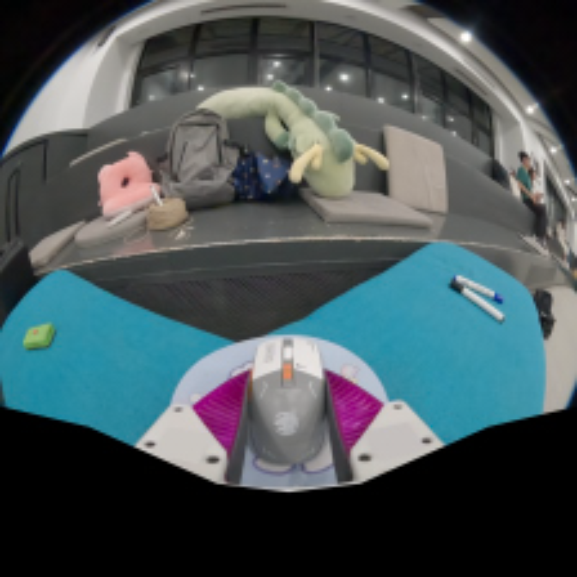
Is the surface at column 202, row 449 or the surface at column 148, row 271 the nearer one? the surface at column 202, row 449
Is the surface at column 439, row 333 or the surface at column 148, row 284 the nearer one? the surface at column 439, row 333
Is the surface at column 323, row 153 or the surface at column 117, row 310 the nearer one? the surface at column 117, row 310
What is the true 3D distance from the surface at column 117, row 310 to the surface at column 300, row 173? That's roughly 61.1 cm.
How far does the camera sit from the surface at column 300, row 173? Looks like 63.7 cm.
